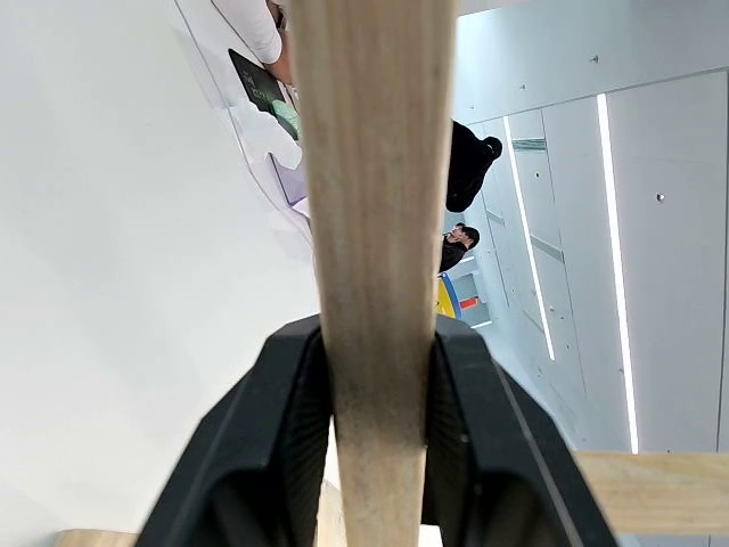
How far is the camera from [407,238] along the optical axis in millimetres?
62

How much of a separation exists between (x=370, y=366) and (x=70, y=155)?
0.21 m

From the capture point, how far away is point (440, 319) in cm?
8.2

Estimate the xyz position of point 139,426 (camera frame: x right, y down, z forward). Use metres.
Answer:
(-0.115, 0.063, 0.170)

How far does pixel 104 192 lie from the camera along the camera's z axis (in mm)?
197

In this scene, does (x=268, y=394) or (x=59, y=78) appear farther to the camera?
(x=59, y=78)

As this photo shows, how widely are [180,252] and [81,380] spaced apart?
116 mm

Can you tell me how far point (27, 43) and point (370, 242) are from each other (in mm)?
243

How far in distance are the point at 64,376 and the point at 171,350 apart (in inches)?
2.48

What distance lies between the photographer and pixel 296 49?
50 millimetres

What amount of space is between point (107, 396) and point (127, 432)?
0.02 m

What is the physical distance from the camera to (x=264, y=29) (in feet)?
1.91

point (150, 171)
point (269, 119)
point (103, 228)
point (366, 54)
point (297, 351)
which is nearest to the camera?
point (366, 54)

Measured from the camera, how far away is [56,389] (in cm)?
14.0

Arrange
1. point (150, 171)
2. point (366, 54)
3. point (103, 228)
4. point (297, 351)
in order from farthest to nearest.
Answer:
point (150, 171) > point (103, 228) > point (297, 351) > point (366, 54)

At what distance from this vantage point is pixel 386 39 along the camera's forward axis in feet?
0.16

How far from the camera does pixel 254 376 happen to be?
2.57 inches

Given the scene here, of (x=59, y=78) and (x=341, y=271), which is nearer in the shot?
(x=341, y=271)

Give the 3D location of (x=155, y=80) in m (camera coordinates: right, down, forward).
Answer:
(-0.180, -0.180, 0.285)

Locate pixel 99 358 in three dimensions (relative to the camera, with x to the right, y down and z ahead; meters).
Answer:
(-0.128, 0.028, 0.162)

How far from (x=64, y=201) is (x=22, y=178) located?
19mm

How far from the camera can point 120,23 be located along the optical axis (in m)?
0.26
